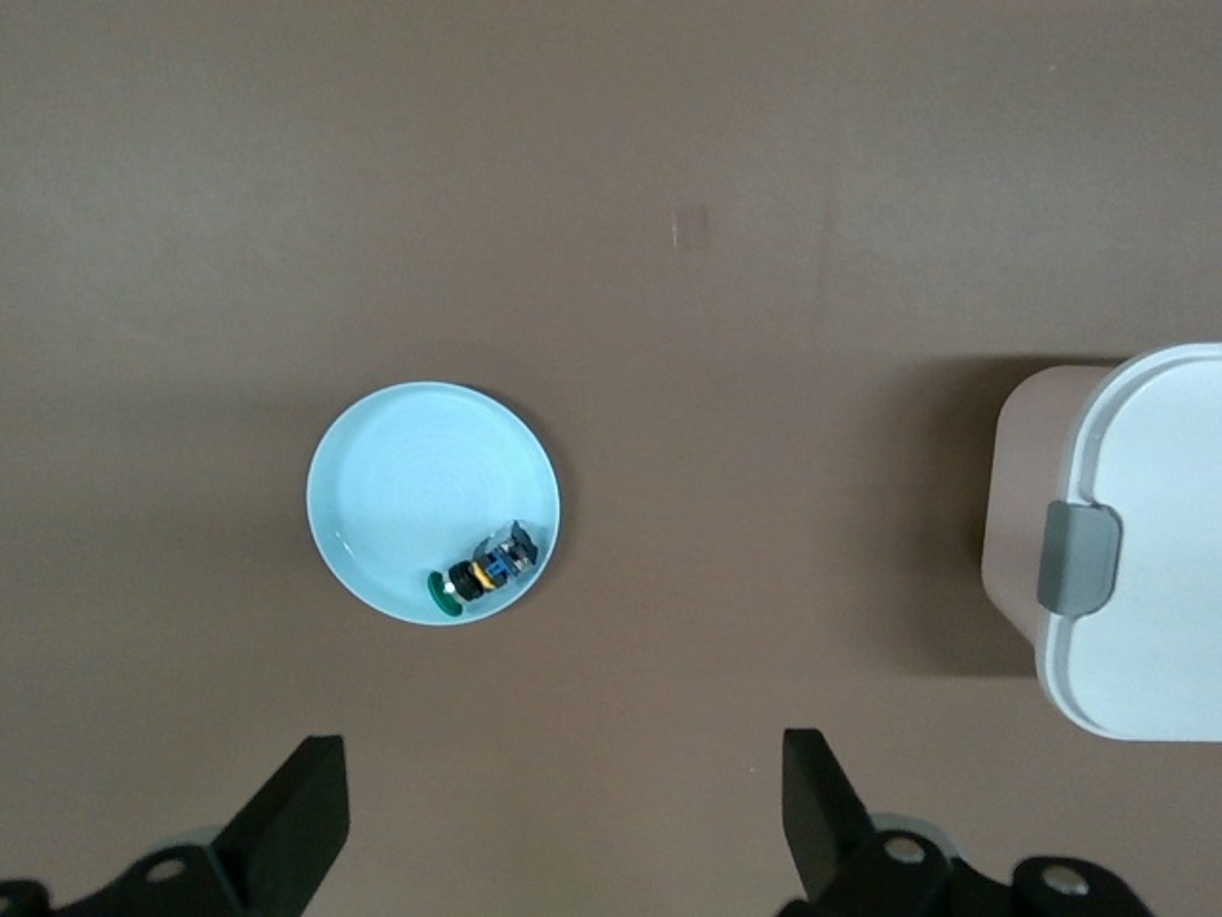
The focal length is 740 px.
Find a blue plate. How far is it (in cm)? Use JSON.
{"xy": [401, 490], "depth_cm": 55.4}
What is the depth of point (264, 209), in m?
0.51
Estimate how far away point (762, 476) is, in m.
0.56
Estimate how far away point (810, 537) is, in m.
0.57
